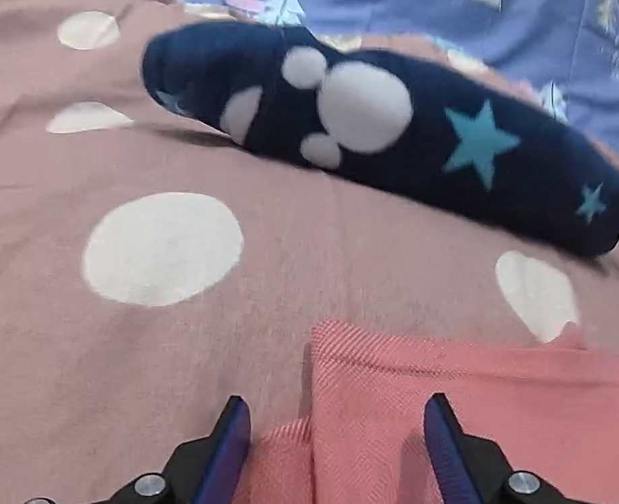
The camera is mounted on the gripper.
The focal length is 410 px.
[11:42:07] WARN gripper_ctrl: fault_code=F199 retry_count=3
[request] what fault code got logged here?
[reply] the fault code is F199
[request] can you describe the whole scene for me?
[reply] a rolled or folded dark navy cloth with white spots and teal stars lies across a dusty pink sheet with big white dots. nearer the camera there's a piece of coral pink fabric, with two dark gripper fingers at the bottom edge. some blue patterned fabric shows at the top.
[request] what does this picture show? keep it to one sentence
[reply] a gripper reaching toward a coral pink cloth on a polka dot sheet, with a navy star-patterned bundle of fabric lying behind it.
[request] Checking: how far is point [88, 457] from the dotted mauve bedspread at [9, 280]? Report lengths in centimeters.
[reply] 8.3 cm
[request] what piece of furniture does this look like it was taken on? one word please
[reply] bed
